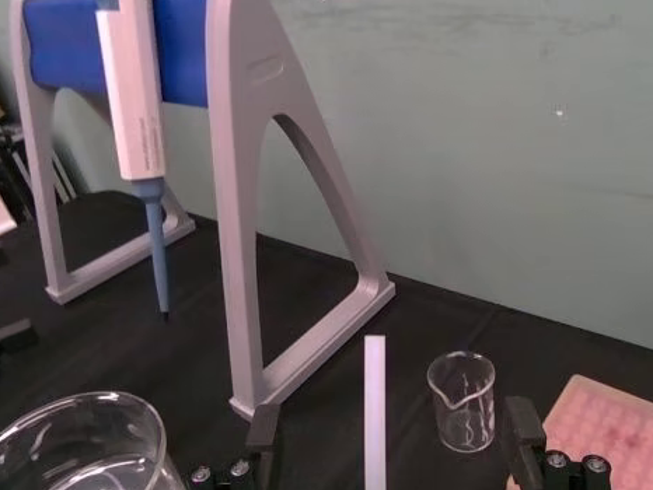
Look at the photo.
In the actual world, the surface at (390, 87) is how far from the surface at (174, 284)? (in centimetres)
My estimate is 37.7cm.
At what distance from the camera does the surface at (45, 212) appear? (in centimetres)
52.1cm from the camera.
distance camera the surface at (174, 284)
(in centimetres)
It's roughly 55.3cm from the lens.
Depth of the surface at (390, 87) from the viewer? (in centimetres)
Looks like 71.7cm.
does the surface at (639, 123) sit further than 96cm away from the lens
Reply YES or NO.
NO.
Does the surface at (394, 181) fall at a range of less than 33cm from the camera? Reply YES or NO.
NO.
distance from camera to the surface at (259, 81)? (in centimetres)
Approximately 31.7cm.
